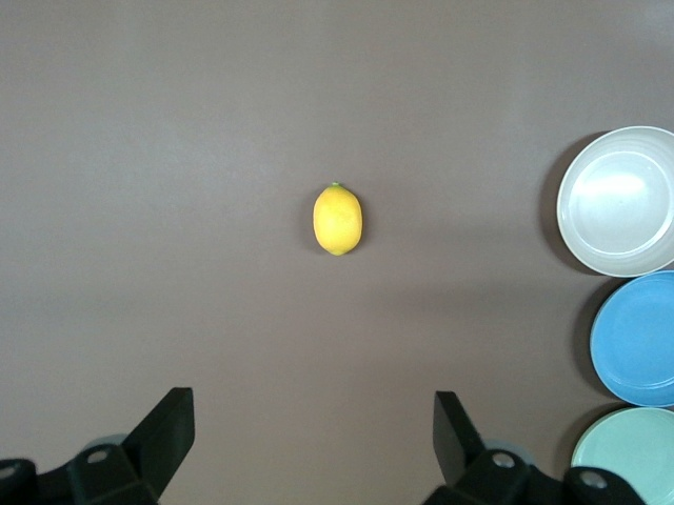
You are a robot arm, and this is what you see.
Question: Within 5 centimetres, is the end effector aimed at the lemon?
A. No
B. Yes
Answer: A

Question: How far ahead of the fingertips is the lemon, measured along the gripper's pointing direction?
A. 19 centimetres
B. 6 centimetres
C. 35 centimetres
D. 10 centimetres
Answer: C

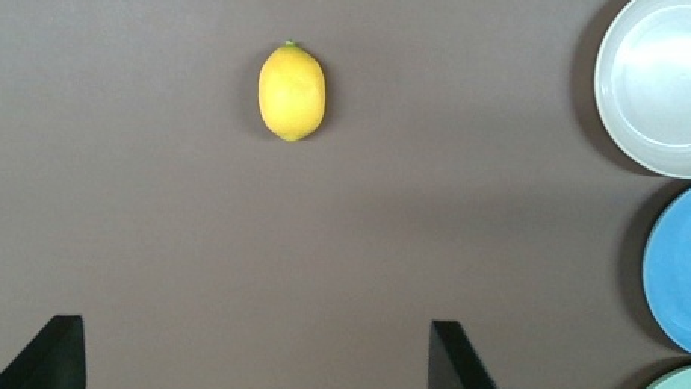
Question: Within 3 centimetres, is the end effector aimed at the lemon?
A. No
B. Yes
Answer: A

Question: How far ahead of the fingertips is the lemon, measured along the gripper's pointing direction?
A. 22 centimetres
B. 13 centimetres
C. 37 centimetres
Answer: C

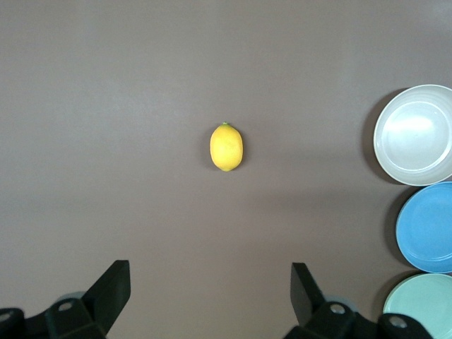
Question: How far ahead of the fingertips is the lemon, measured along the gripper's pointing direction?
A. 35 centimetres
B. 23 centimetres
C. 16 centimetres
Answer: A

